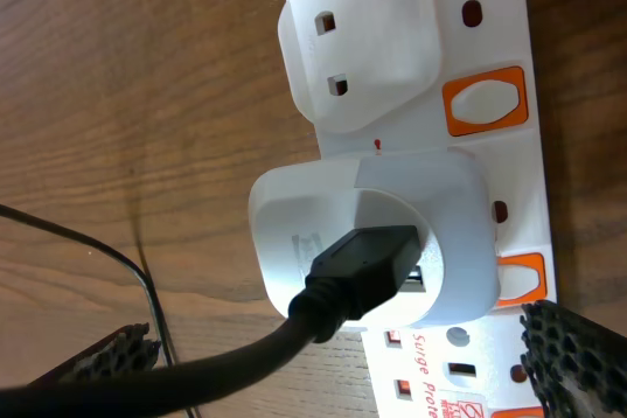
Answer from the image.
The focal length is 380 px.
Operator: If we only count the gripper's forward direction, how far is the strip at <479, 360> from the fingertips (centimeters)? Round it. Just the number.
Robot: 2
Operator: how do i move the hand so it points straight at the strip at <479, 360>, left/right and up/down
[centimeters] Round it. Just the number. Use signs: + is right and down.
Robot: (5, 3)
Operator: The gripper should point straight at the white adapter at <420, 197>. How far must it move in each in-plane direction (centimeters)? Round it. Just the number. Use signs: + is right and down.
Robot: (2, -4)
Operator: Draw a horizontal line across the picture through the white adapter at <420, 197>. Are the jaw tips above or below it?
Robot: below
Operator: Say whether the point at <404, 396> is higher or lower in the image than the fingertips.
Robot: lower
